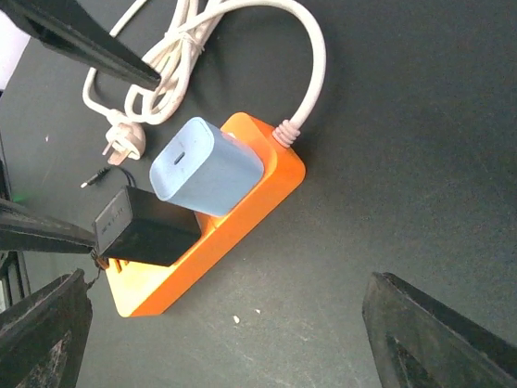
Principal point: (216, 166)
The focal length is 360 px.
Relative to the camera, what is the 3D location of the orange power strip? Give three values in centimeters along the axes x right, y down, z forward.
[-4.7, 8.0, 23.5]

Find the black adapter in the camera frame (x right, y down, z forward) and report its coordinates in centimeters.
[-3.9, 3.1, 18.4]

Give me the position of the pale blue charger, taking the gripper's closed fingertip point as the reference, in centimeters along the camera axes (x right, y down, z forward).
[-0.8, -3.1, 7.3]

